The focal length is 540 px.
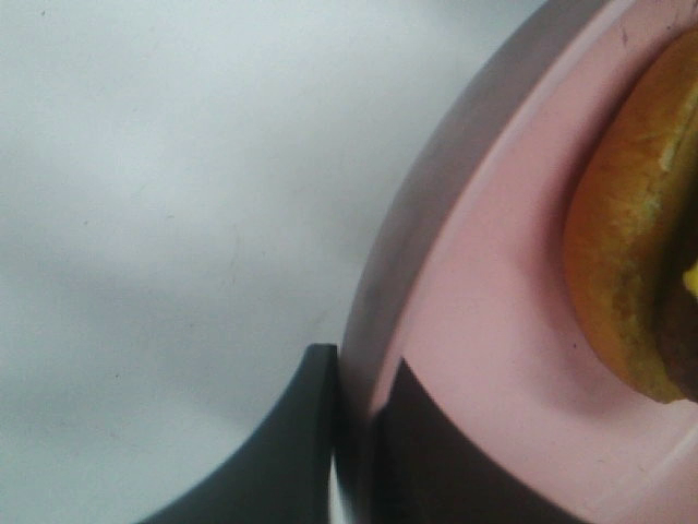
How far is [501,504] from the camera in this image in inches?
2.45

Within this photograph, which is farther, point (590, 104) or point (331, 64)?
point (331, 64)

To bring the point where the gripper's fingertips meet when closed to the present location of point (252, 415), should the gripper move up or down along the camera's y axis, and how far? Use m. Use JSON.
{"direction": "down", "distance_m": 0.058}

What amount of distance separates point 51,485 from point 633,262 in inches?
9.96

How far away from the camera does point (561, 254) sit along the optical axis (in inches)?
4.97

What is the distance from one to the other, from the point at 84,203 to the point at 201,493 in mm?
174

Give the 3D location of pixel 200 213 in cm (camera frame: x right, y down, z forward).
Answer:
(-6.3, -1.1, 23.0)

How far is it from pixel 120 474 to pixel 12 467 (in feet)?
0.15

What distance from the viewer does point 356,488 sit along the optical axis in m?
0.09

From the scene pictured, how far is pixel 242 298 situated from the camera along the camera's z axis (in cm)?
25.3

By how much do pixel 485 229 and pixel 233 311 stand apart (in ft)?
0.55

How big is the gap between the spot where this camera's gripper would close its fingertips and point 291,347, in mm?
158

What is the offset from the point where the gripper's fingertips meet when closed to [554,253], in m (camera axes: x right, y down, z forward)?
(0.047, -0.028, 0.004)

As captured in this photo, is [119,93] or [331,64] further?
[331,64]

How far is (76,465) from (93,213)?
0.386ft

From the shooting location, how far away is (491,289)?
0.12 meters

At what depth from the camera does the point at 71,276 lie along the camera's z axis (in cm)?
21.7

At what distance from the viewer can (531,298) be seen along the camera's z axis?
0.12 meters

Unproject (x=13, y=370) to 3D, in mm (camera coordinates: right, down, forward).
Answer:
(-134, 52, 220)

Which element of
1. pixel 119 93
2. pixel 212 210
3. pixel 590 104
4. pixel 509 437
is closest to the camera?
pixel 590 104

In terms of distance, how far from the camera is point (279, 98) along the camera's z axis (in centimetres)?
22.9

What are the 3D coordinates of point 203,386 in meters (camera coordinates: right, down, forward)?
(-0.069, 0.070, 0.260)

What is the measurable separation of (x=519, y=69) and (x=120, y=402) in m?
0.23

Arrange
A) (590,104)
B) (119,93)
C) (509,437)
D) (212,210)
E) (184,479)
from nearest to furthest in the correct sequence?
(590,104)
(509,437)
(119,93)
(212,210)
(184,479)

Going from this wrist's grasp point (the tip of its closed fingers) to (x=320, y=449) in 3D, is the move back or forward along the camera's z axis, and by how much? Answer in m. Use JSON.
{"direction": "back", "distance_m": 0.042}

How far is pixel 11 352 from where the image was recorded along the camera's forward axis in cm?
21.7
